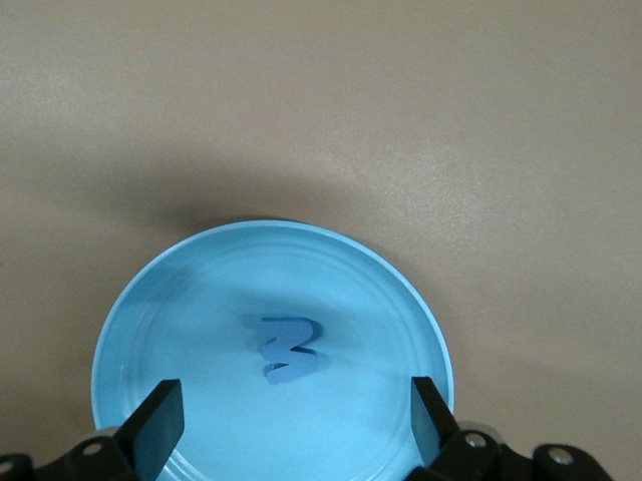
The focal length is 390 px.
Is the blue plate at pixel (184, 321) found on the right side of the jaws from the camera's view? Nope
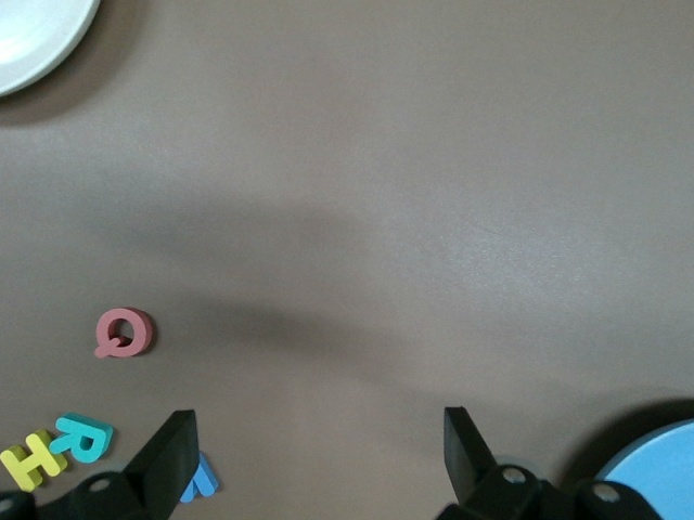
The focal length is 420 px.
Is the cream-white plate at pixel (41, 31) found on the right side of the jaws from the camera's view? Nope
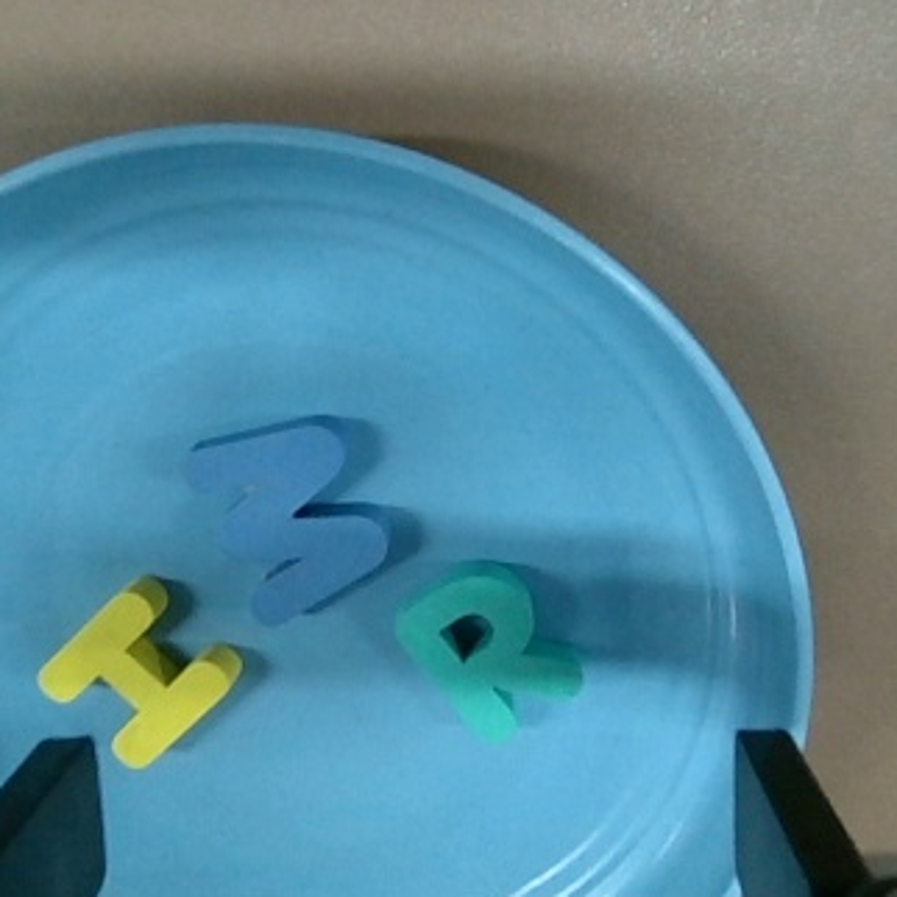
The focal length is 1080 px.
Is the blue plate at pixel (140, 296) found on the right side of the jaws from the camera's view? Nope
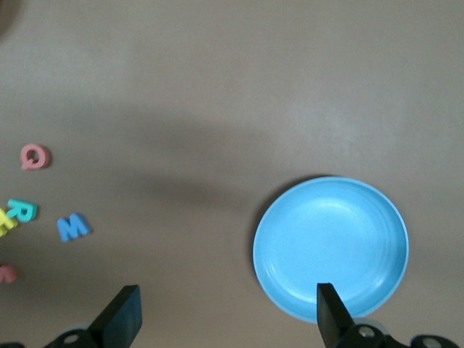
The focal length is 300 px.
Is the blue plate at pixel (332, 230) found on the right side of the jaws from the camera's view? Yep
